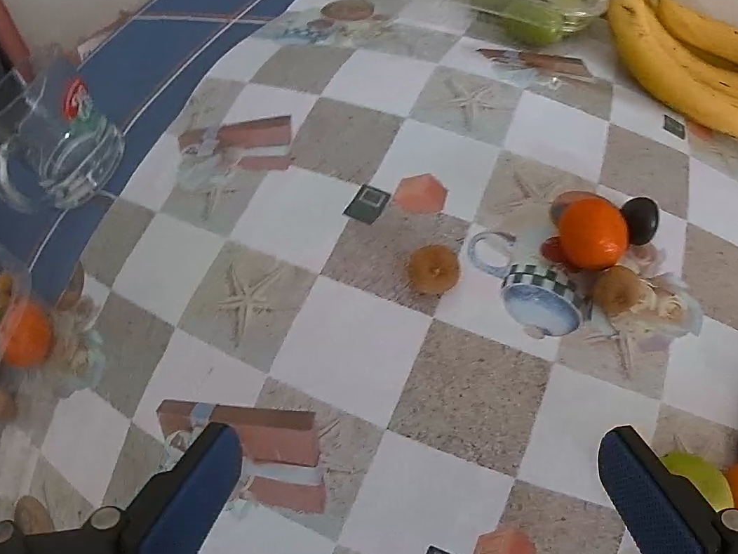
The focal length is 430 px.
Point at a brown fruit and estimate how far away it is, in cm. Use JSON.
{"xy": [434, 266], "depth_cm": 21.2}
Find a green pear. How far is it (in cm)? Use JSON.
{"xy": [718, 491], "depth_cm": 15.2}
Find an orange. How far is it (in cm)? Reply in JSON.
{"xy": [593, 228], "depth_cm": 20.8}
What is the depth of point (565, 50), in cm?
31.4
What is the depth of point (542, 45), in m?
0.31
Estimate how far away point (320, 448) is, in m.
0.20
